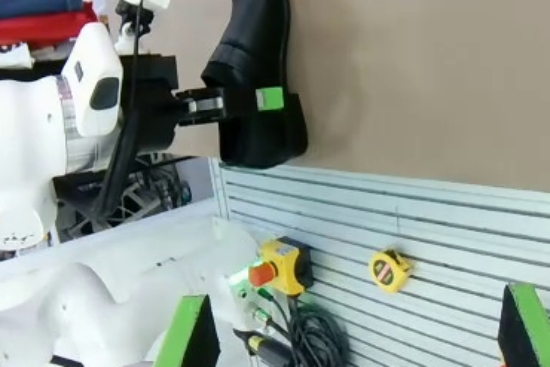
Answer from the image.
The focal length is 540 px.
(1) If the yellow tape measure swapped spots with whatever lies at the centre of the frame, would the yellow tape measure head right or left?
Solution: Left.
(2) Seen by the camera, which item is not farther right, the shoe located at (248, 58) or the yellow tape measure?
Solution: The shoe.
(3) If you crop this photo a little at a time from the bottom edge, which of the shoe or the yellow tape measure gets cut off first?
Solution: The yellow tape measure.
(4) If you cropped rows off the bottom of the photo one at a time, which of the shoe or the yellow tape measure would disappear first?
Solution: The yellow tape measure.
